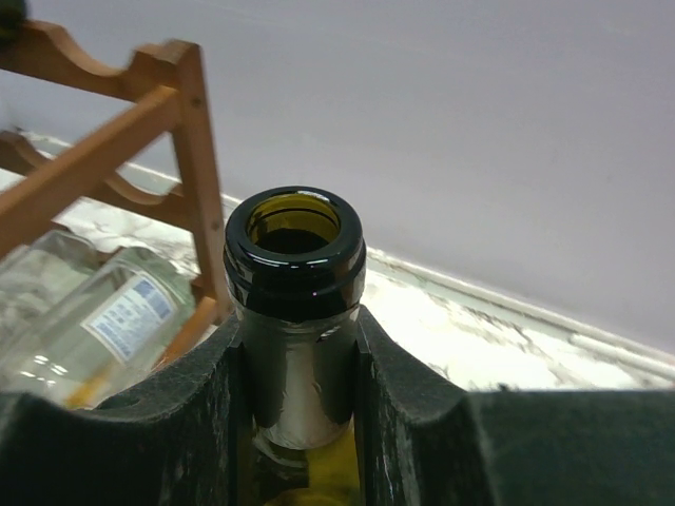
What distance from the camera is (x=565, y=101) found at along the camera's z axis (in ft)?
1.209

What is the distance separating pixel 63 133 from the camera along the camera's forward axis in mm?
674

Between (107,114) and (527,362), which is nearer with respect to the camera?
(527,362)

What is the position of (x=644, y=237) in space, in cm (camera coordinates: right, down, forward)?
(27.3, -1.4, 41.3)

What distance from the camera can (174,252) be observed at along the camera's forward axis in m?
0.524

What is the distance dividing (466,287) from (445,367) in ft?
0.366

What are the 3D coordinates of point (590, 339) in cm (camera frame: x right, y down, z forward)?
(26.0, 9.0, 47.5)

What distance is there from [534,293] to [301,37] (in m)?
0.356

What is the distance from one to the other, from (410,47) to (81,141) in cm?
27.7

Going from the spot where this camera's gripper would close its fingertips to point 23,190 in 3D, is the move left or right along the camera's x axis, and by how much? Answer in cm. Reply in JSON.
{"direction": "left", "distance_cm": 13.2}

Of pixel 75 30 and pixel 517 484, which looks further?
pixel 75 30

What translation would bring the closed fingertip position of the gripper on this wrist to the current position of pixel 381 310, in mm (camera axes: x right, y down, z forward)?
(56, 41, 335)

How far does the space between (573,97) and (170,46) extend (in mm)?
301

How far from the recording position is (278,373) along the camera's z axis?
99mm

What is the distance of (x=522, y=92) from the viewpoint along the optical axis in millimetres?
377

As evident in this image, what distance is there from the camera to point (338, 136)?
0.477 meters

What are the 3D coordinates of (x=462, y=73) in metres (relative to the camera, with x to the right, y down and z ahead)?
(0.104, -0.151, 0.387)

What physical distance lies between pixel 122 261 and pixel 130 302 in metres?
0.051

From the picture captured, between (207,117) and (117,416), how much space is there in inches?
11.29

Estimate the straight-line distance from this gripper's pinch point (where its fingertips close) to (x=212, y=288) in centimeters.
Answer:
28.1

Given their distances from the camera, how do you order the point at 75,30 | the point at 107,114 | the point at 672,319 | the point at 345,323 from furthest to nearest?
the point at 107,114
the point at 75,30
the point at 672,319
the point at 345,323

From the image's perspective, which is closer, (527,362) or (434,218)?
(527,362)

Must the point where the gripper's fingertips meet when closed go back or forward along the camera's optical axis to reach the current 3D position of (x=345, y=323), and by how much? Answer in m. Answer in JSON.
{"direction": "back", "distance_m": 0.055}

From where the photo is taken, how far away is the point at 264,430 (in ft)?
0.386

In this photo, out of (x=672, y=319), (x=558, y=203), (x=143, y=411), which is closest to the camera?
(x=143, y=411)

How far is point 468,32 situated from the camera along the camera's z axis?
36.5 centimetres

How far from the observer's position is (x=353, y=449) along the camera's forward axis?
0.127 m
